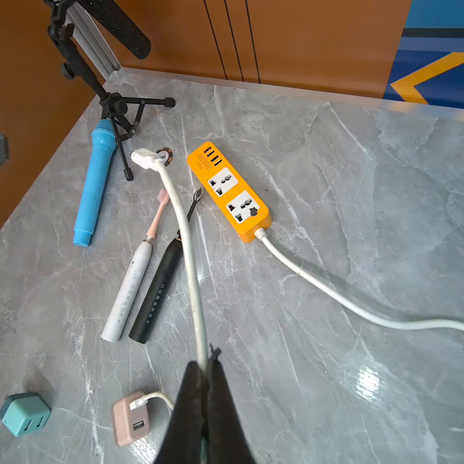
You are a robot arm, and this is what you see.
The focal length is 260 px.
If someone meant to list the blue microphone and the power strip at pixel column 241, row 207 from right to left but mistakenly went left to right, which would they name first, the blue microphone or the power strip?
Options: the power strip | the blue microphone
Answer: the blue microphone
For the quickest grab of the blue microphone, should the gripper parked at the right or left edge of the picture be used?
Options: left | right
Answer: left
